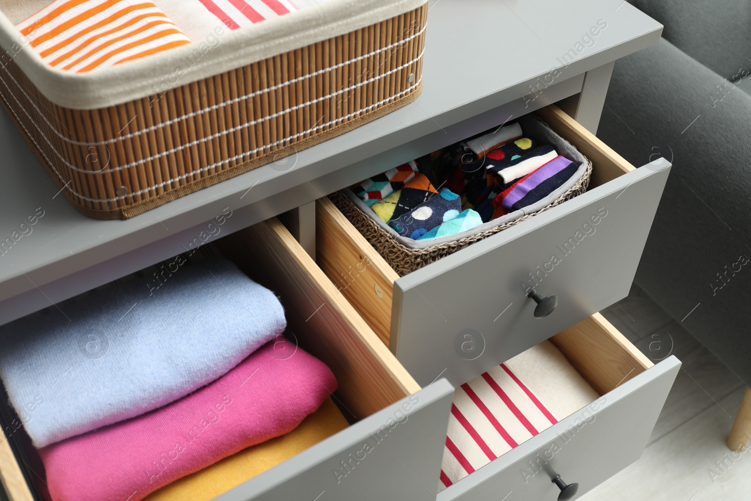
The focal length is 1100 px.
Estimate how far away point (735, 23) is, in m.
1.628
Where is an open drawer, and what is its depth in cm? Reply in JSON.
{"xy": [502, 270], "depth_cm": 118.2}
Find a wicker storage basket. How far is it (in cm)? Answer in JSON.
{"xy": [445, 248], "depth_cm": 119.0}
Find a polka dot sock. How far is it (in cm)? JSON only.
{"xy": [428, 215], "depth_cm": 125.5}
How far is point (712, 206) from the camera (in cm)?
148.7
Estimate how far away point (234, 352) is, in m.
1.166
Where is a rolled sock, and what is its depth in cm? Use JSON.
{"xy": [539, 181], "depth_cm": 127.5}
